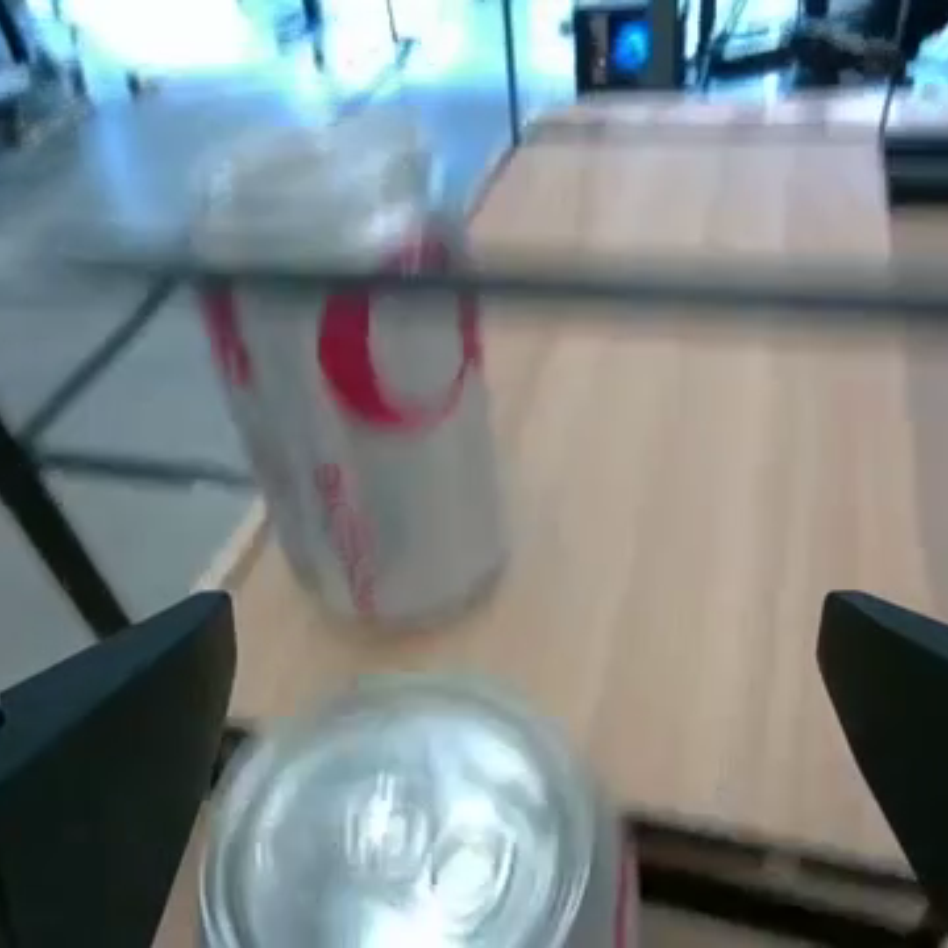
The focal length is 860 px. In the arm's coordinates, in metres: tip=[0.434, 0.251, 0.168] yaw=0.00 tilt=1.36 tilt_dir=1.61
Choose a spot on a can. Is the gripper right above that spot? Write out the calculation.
Can: at (417, 828)
Where the gripper would land: (541, 720)
Offset right in the image ≈ -0.018 m
Offset up in the image ≈ -0.013 m
Image right, in the arm's axes = (cos(yaw), sin(yaw)) = (cos(0.00), sin(0.00)) = (1.000, 0.000)
Image up, in the arm's axes = (-sin(yaw), cos(yaw)) = (0.000, 1.000)
Move = offset right × image right + offset up × image up = -0.018 × (1.000, 0.000) + (-0.013) × (0.000, 1.000) = (-0.018, -0.013) m
Target = tip + move = (0.434, 0.251) + (-0.018, -0.013) = (0.416, 0.238) m
Distance to move = √((-0.018)² + (-0.013)²) = 0.022 m
Lined up (within 0.02 m)? 0.022 ≥ 0.02, so no
